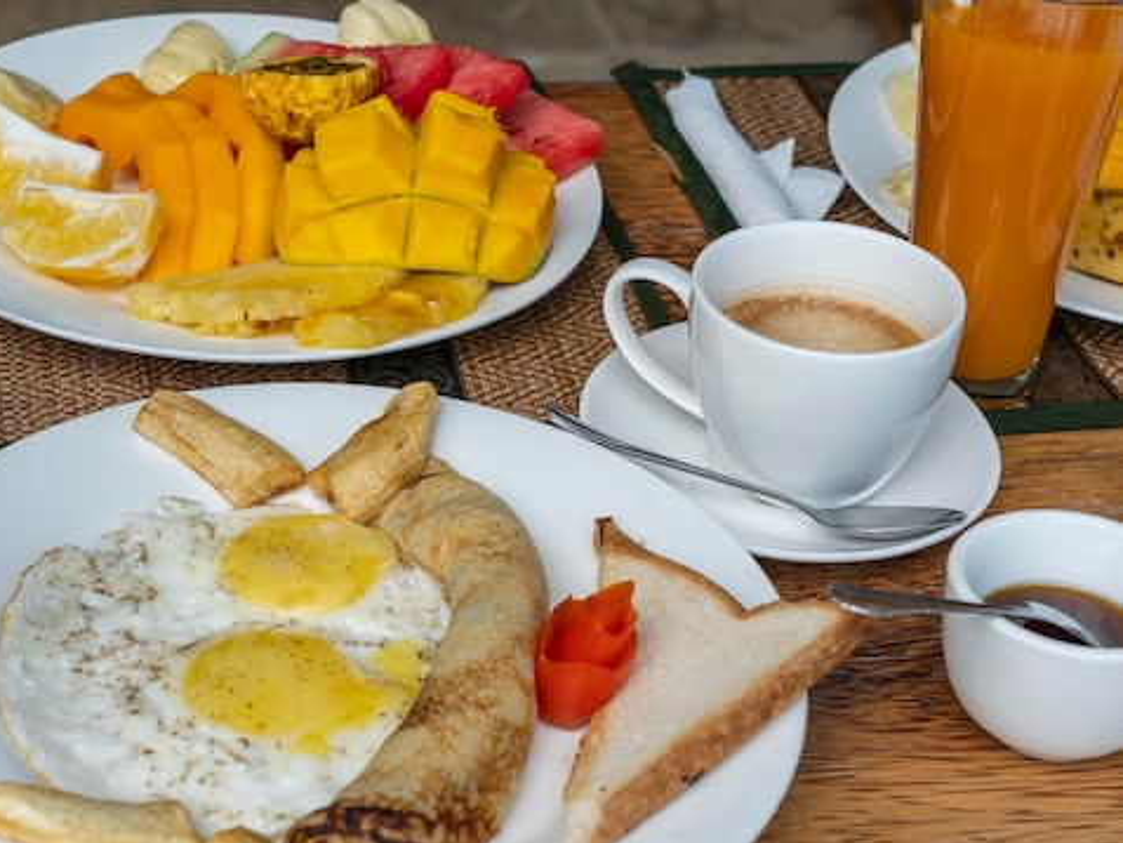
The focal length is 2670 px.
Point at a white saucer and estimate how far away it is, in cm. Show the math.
Pixel: (785, 530)
Opposite edges: (582, 413), (987, 502)
Size in the image = √((987 − 582)² + (502 − 413)²) = 415 px
True size ≈ 13.8 cm
Distance from the camera = focal length × true size ÷ size in the image = 2670 × 13.8 ÷ 415 = 88.8 cm
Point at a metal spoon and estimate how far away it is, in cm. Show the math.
Pixel: (829, 519)
Opposite edges: (547, 415), (961, 519)
Size in the image = √((961 − 547)² + (519 − 415)²) = 427 px
True size ≈ 13.5 cm
Distance from the camera = focal length × true size ÷ size in the image = 2670 × 13.5 ÷ 427 = 84.4 cm
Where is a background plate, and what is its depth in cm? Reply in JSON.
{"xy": [81, 312], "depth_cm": 93.5}
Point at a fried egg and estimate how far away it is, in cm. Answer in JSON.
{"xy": [217, 660], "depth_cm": 75.7}
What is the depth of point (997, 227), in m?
0.929
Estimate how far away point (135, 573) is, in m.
0.789
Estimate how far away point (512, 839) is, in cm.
71.6
